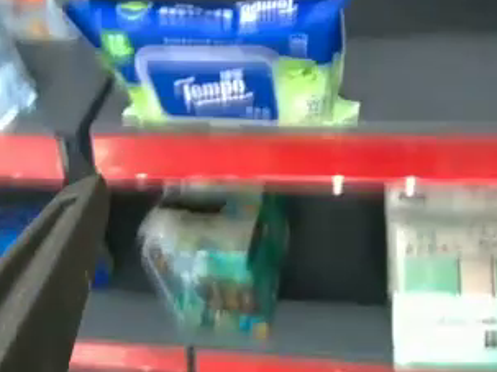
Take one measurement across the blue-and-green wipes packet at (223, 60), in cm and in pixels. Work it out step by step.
Real size ≈ 18.2 cm
Edges: (105, 66), (344, 55)
Size in the image = √((344 − 105)² + (66 − 55)²) = 239 px
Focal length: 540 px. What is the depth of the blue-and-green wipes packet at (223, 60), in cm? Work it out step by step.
Distance from the camera = focal length × real size / size in the image = 540 × 18.2 / 239 = 41.1 cm
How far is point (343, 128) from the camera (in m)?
0.432
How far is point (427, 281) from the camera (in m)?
0.706
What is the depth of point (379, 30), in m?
0.524
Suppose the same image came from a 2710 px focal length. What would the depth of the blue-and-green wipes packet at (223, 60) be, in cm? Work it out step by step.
Distance from the camera = focal length × real size / size in the image = 2710 × 18.2 / 239 = 206.4 cm
